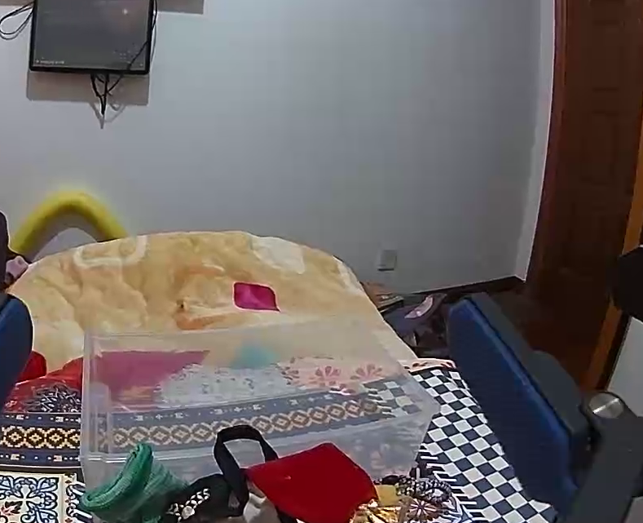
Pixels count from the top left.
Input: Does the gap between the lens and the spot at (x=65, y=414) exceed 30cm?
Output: yes
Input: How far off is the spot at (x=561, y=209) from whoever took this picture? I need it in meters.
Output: 2.285m
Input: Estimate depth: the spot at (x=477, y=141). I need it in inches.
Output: 86.4in
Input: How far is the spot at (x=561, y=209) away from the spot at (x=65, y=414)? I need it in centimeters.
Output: 238.8cm
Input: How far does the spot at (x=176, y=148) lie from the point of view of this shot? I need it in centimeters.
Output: 163.6cm
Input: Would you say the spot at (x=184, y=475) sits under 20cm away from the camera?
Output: no
